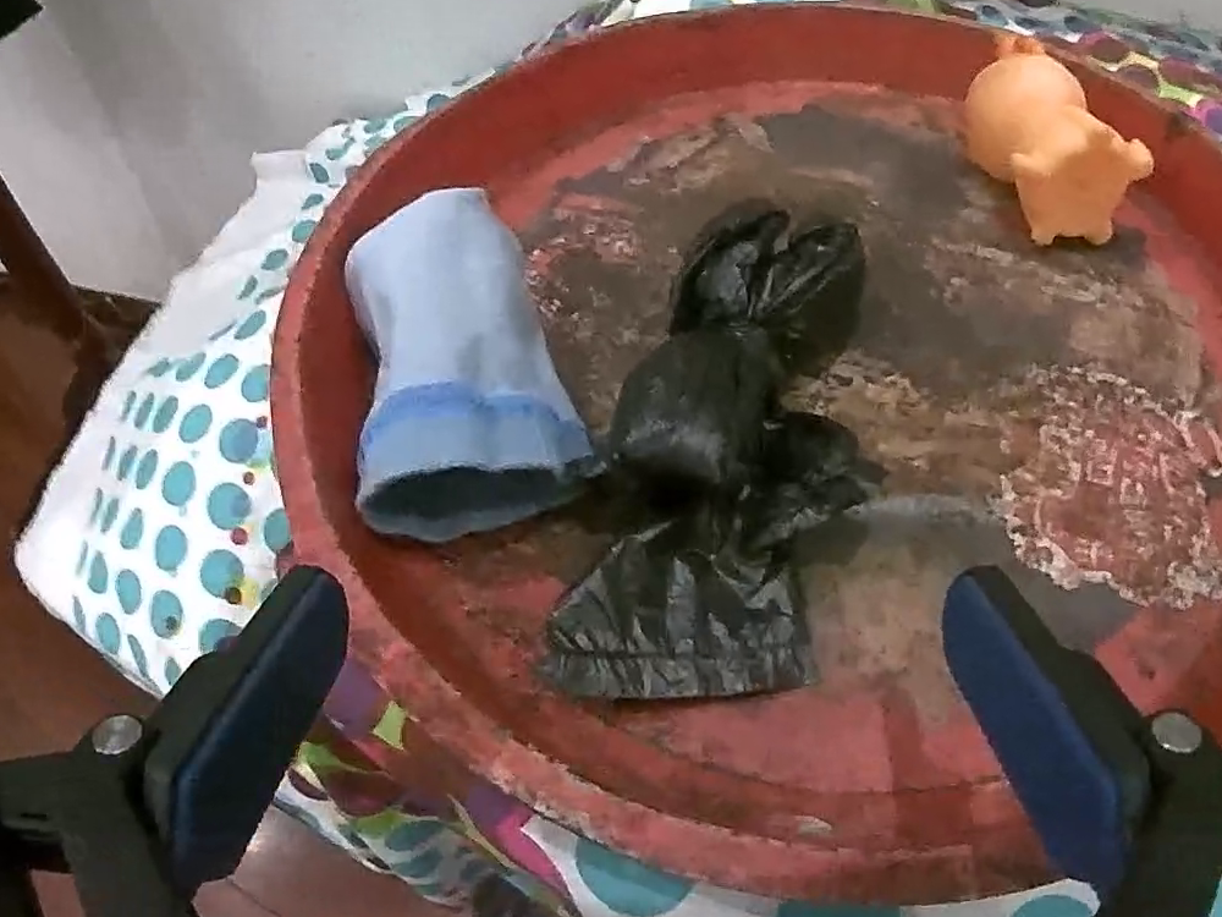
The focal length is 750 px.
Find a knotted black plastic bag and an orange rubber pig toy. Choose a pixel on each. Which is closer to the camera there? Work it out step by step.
Knotted black plastic bag: pixel (692, 604), depth: about 15.2 cm
Orange rubber pig toy: pixel (1072, 169), depth: about 20.8 cm
Comparison: 15.2 < 20.8
Closer to the camera: knotted black plastic bag
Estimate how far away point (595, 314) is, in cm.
23.0
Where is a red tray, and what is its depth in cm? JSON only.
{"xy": [1167, 406], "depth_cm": 18.4}
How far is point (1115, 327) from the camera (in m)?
0.207
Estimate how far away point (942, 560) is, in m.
0.164
